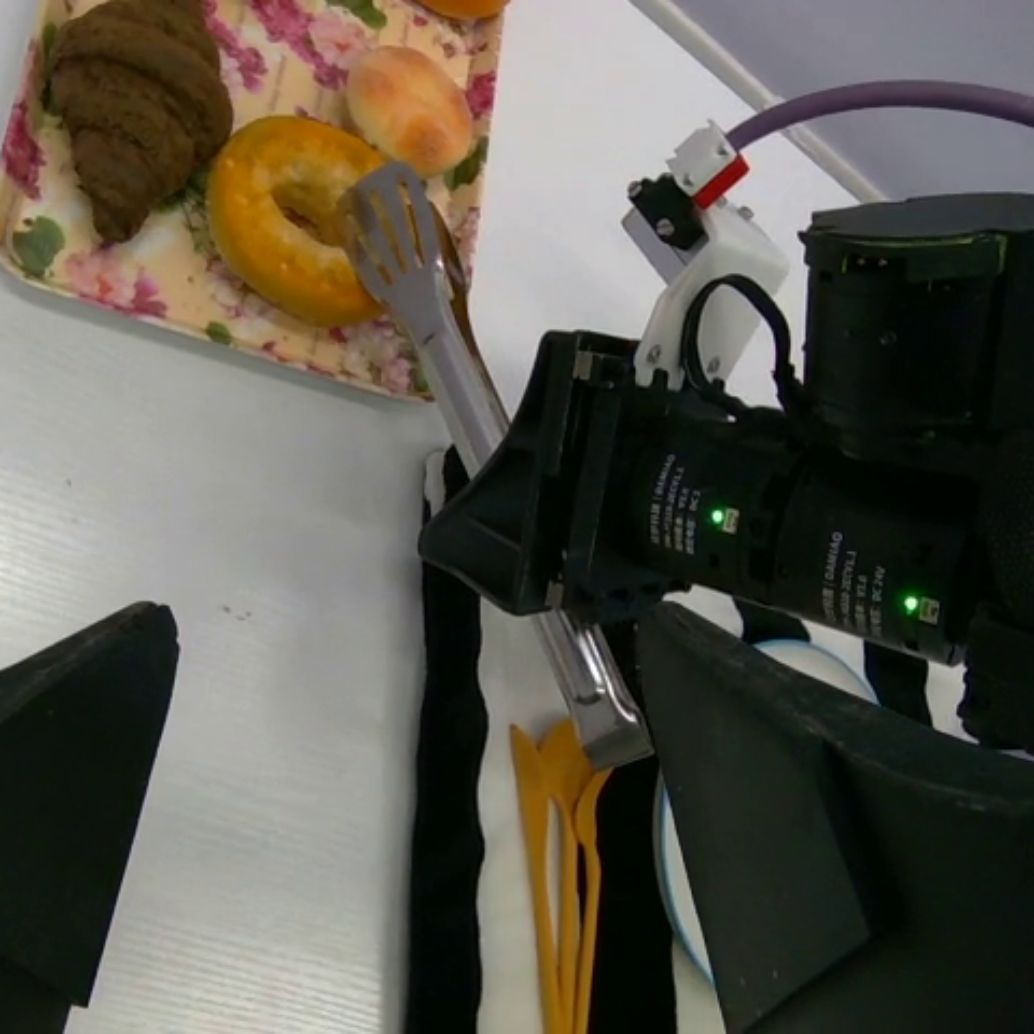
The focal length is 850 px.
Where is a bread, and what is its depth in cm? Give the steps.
Pixel: (406, 106)
Edge pixels: (358, 59), (460, 161)
Size in the image = sqrt((460 - 358)^2 + (161 - 59)^2) = 144 px
Actual size: about 6.6 cm
Distance from the camera = focal length * actual size / size in the image = 850 * 6.6 / 144 = 39.0 cm
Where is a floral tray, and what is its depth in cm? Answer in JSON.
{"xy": [287, 48], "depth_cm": 40.6}
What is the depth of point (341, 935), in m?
0.36
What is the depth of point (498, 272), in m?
0.45
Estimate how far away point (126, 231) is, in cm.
33.6
